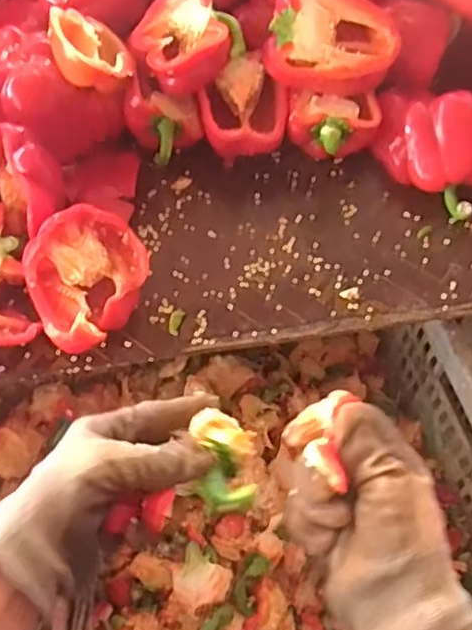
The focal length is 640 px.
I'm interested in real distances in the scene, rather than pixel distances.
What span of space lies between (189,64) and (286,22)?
89mm

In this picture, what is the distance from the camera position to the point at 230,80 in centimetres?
58.8

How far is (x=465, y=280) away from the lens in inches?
21.62

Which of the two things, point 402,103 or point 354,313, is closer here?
point 354,313

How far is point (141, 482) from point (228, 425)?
0.066 meters

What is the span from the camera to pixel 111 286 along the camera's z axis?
52.9 centimetres

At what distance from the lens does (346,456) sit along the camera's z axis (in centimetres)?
35.1

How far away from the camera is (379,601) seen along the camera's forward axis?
1.084 feet

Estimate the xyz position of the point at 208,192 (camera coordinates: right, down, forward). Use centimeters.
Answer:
(-2.6, -11.4, 60.3)

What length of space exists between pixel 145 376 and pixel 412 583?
422mm

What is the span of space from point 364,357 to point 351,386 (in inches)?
2.66

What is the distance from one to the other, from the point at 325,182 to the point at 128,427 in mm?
317

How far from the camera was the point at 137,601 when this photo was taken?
0.593 m

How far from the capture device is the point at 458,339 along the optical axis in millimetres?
600

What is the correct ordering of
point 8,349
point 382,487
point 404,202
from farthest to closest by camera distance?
1. point 404,202
2. point 8,349
3. point 382,487

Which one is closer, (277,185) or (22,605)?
(22,605)

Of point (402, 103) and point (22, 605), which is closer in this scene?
point (22, 605)

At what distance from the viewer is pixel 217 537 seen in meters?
0.605

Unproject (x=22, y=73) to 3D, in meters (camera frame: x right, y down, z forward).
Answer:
(-0.179, -0.202, 0.544)

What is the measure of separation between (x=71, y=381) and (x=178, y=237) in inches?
7.77

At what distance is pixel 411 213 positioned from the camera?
0.582 m

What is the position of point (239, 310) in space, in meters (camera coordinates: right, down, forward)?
(0.003, -0.004, 0.546)

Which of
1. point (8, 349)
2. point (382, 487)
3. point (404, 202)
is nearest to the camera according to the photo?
point (382, 487)
